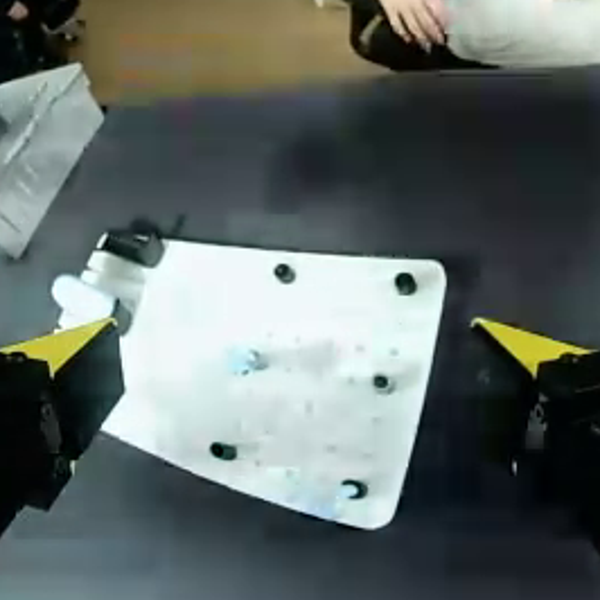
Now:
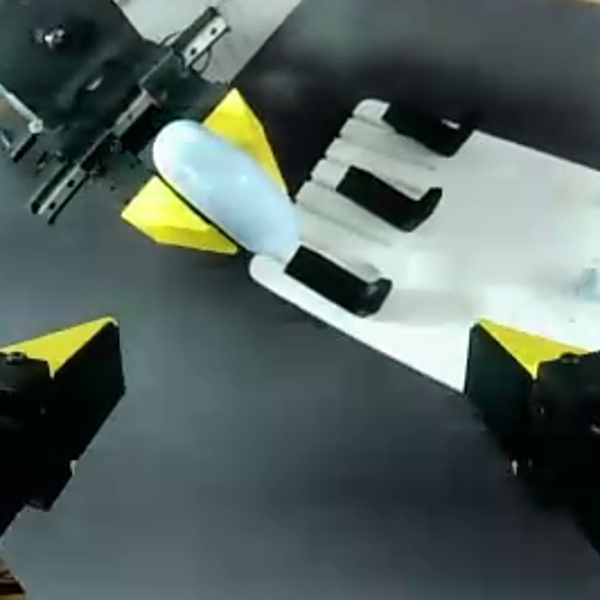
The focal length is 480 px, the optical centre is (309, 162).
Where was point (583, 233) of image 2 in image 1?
[256, 312]
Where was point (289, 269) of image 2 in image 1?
hidden
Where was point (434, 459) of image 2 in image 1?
[155, 520]
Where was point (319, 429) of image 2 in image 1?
[81, 501]
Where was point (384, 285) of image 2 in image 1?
hidden
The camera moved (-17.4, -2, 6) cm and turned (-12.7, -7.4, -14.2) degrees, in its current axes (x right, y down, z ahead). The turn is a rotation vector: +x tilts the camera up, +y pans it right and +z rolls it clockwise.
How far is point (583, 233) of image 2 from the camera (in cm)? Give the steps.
Same point in image 1: (256, 312)
Lens distortion: too large to triangulate
Estimated depth ≈ 25.1 cm
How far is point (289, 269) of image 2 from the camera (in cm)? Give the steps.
Same point in image 1: hidden, so can't triangulate
Estimated depth ≈ 27.7 cm
